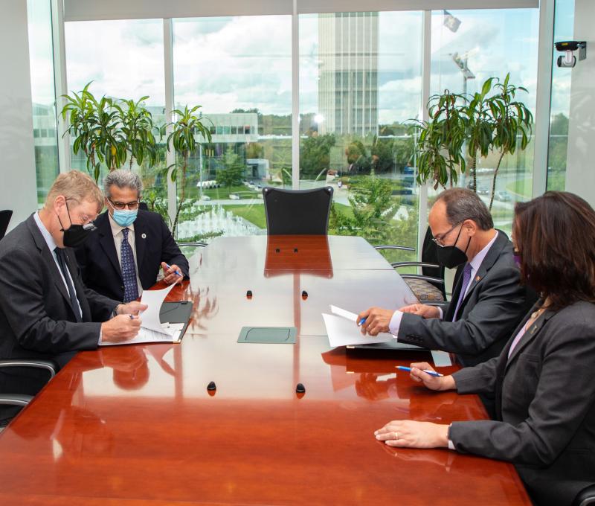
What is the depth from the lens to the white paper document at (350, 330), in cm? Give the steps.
Opposite edges: (329, 342), (394, 336)
Physical size across the line of sight ≈ 26.1 cm
Size in pixels = √((394 - 329)² + (342 - 336)²) = 65 px
Focal length ≈ 610 px
Distance from the camera = focal length × physical size / size in pixels = 610 × 26.1 / 65 = 244.9 cm
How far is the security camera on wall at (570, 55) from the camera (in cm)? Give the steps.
Opposite edges: (554, 48), (586, 48)
Physical size across the line of sight ≈ 31.1 cm
Size in pixels = 586 - 554 = 32 px
Distance from the camera = focal length × physical size / size in pixels = 610 × 31.1 / 32 = 592.8 cm
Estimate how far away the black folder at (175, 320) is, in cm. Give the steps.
Opposite edges: (177, 301), (177, 342)
Physical size across the line of sight ≈ 19.3 cm
Size in pixels = 342 - 301 = 41 px
Distance from the camera = focal length × physical size / size in pixels = 610 × 19.3 / 41 = 287.1 cm
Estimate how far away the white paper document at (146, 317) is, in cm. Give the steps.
Opposite edges: (100, 336), (179, 336)
Physical size across the line of sight ≈ 32.6 cm
Size in pixels = 179 - 100 = 79 px
Distance from the camera = focal length × physical size / size in pixels = 610 × 32.6 / 79 = 251.7 cm
